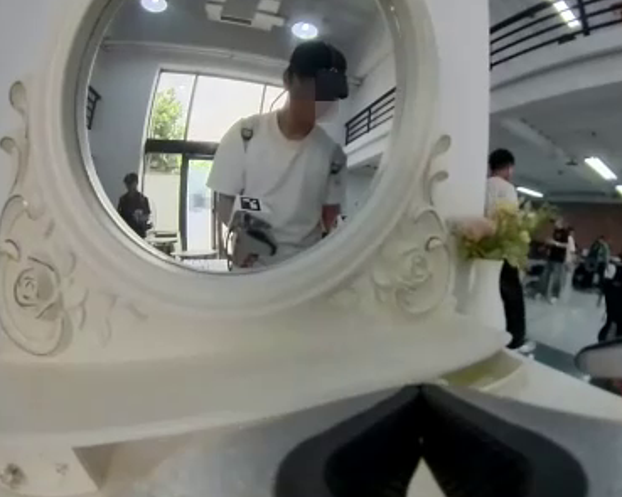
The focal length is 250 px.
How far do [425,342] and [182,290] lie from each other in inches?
13.25

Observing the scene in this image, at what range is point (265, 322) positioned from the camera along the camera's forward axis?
1.135ft

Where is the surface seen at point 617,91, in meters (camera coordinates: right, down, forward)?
(2.540, -1.575, 0.975)

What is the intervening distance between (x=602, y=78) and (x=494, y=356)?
109.81 inches

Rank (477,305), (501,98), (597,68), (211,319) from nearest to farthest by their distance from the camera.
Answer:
(211,319)
(477,305)
(597,68)
(501,98)

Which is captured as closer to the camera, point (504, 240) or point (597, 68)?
point (504, 240)

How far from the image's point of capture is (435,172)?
38.4cm

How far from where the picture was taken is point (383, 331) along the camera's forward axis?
1.245 ft

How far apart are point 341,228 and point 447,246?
0.684 ft

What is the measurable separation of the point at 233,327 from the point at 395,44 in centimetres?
49.8

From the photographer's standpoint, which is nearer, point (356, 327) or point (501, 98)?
point (356, 327)

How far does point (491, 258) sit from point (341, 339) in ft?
1.021

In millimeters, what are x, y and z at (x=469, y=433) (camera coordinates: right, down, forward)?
(44, 59, 57)

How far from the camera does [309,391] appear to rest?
0.881 feet

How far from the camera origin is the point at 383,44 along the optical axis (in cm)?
36.1

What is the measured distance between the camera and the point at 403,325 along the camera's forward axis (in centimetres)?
38.8

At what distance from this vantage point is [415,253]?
1.260ft

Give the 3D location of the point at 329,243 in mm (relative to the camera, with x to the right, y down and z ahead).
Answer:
(24, -7, 353)

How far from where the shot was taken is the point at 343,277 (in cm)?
35.2

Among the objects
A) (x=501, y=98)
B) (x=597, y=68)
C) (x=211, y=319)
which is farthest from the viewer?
(x=501, y=98)

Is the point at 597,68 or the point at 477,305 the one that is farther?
the point at 597,68

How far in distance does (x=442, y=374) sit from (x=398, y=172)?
300mm

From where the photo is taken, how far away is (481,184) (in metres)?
0.454
